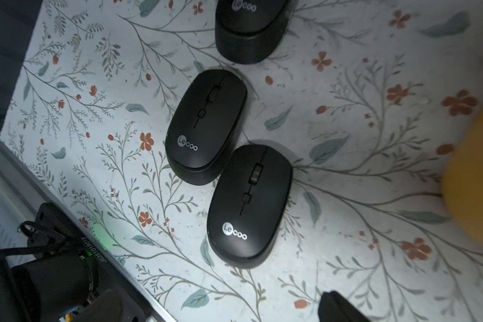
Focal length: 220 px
From the image, the width of the mouse @ (248,201) is estimated at 5.6 centimetres.
